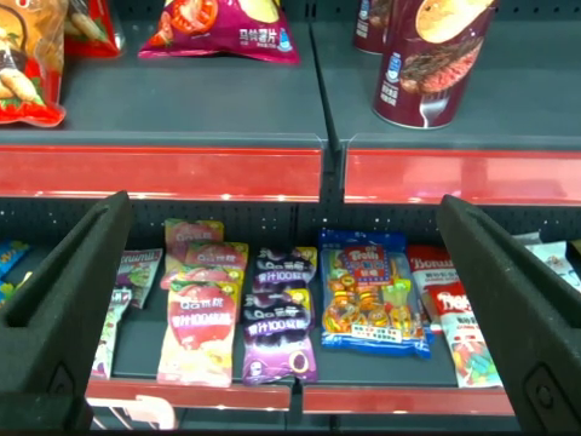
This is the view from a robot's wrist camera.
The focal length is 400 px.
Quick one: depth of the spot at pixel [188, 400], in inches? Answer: I'd estimate 22.6 inches.
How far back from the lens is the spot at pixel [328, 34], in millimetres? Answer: I'd estimate 486 millimetres.
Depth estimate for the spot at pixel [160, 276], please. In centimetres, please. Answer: It's roughly 68.9 centimetres from the lens.
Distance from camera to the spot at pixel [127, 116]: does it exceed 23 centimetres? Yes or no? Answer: Yes
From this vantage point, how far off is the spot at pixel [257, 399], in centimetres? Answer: Its depth is about 58.0 centimetres.
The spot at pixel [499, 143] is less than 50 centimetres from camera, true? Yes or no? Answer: Yes
